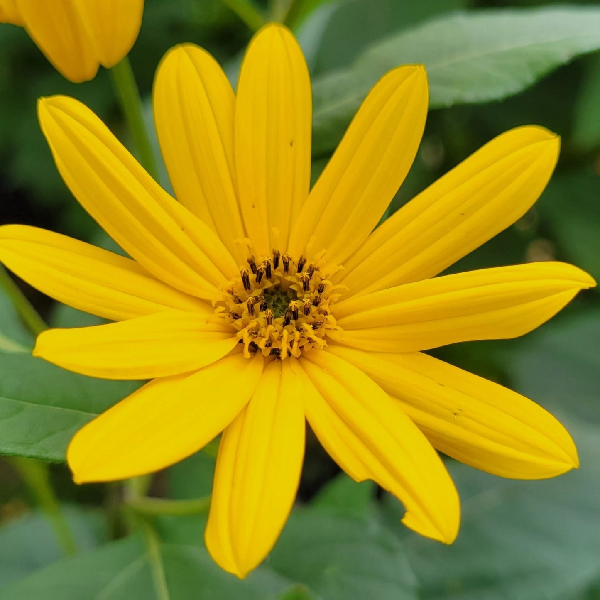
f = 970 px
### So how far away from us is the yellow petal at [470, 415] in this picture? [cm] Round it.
About 13 cm.

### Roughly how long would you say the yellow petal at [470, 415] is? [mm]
About 35 mm.

